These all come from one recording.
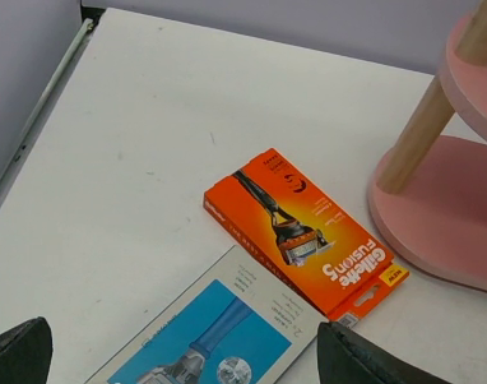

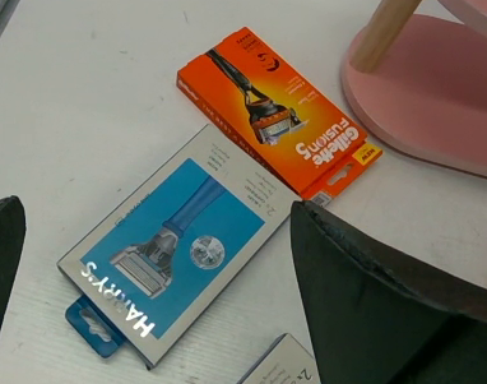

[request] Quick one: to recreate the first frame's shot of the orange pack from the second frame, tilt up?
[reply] yes
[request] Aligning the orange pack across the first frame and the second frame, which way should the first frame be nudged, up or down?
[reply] up
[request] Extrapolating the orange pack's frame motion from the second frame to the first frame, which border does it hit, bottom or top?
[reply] bottom
